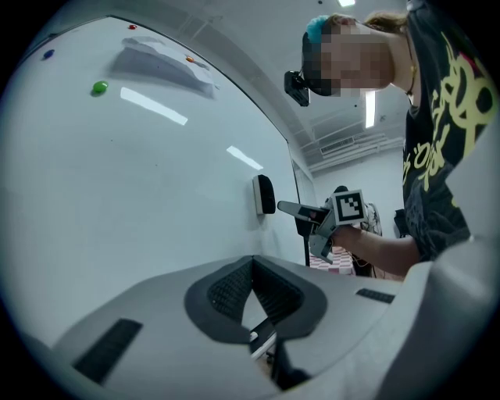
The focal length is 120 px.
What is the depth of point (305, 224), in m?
0.287
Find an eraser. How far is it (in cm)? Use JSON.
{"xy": [266, 194], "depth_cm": 30.2}
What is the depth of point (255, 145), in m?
0.407
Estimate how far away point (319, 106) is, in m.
2.355
